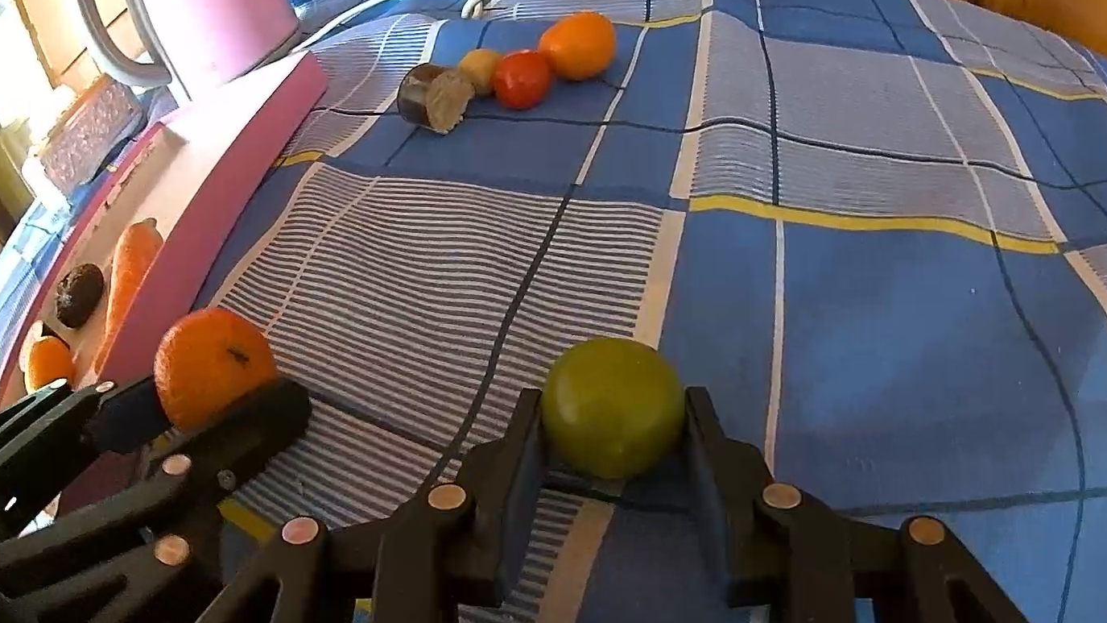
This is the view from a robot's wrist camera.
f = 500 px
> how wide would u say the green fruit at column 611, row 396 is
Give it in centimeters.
About 3.1 cm, judging by the image.
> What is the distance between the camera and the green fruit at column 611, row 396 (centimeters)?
10.2 cm from the camera.
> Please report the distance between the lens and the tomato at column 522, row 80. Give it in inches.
It's roughly 8.8 in from the lens.
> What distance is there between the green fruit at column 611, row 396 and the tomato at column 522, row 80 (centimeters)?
I get 17.4 cm.
